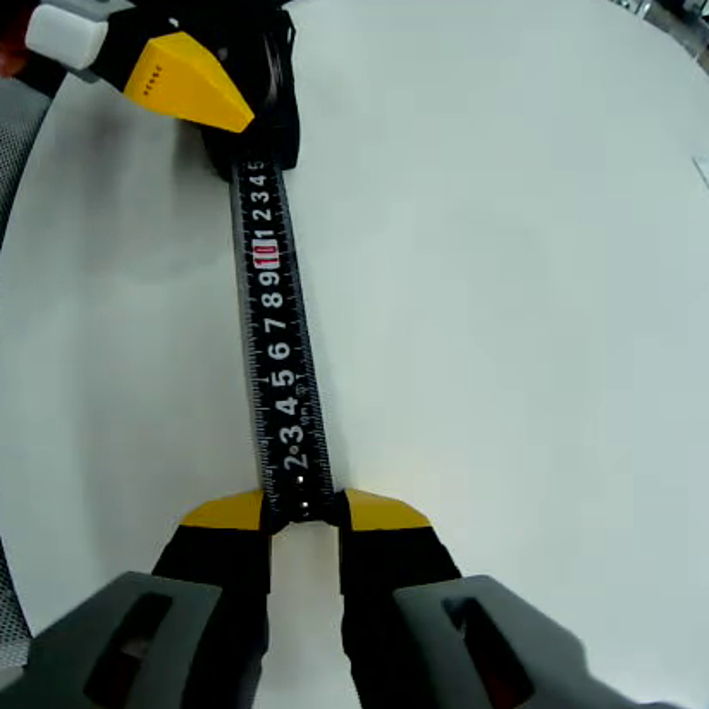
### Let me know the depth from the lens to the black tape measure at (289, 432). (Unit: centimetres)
Somewhere near 11.8 centimetres.

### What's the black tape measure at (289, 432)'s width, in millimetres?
22 millimetres wide.

